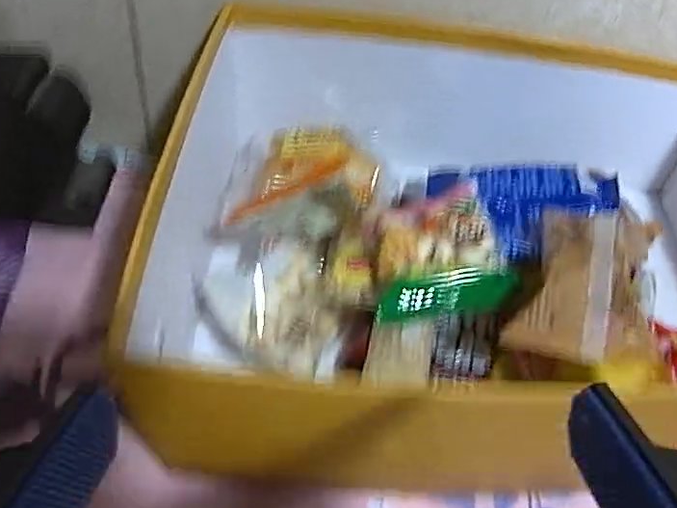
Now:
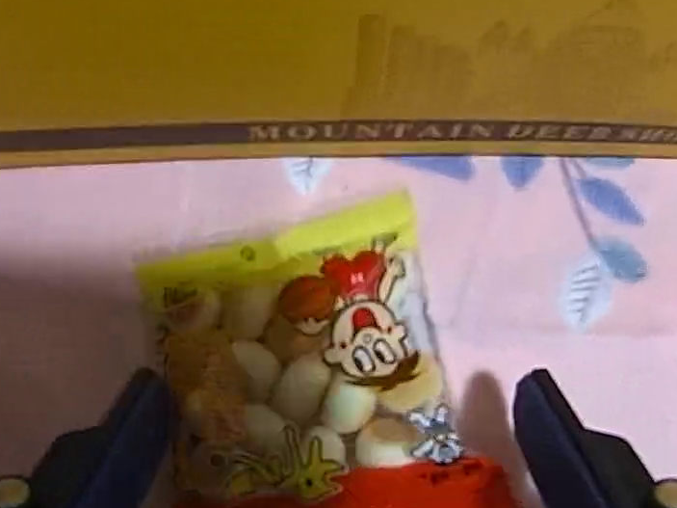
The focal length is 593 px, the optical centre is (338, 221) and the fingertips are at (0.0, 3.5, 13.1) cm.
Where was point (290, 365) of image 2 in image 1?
out of view
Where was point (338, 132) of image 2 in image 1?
[401, 478]
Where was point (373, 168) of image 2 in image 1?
out of view
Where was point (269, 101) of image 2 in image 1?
[361, 453]
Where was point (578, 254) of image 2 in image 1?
out of view
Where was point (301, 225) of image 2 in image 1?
out of view
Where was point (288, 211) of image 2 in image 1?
out of view
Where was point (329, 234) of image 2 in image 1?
out of view
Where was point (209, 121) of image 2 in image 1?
[324, 463]
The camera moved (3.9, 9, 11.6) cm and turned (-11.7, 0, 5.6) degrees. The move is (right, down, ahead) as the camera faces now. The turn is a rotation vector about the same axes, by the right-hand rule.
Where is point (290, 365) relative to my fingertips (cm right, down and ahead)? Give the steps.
Same point in image 1: out of view, so can't triangulate
Estimated depth ≈ 11.9 cm
Right of the camera = (x − centre x) × depth / focal length = (290 − 338) × 11.9 / 593 = -1.0 cm
Down from the camera = (y − centre y) × depth / focal length = (365 − 221) × 11.9 / 593 = 2.9 cm
From the fingertips = (right, down, depth) − fingertips = (-1.0, 2.9, 11.9) − (0.0, 3.5, 13.1) = (-1.0, -0.6, -1.2) cm
Would closing now pinch that exact spot? yes
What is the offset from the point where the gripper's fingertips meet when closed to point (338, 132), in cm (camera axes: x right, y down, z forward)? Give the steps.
Same point in image 1: (401, 478)
Lens distortion: too large to triangulate
Estimated depth ≈ 15.3 cm
Right of the camera = (x − centre x) × depth / focal length = (338 − 338) × 15.3 / 593 = 0.0 cm
Down from the camera = (y − centre y) × depth / focal length = (132 − 221) × 15.3 / 593 = -2.3 cm
From the fingertips = (right, down, depth) − fingertips = (0.0, -2.3, 15.3) − (0.0, 3.5, 13.1) = (0.0, -5.8, 2.2) cm
Would closing now pinch that exact spot? no
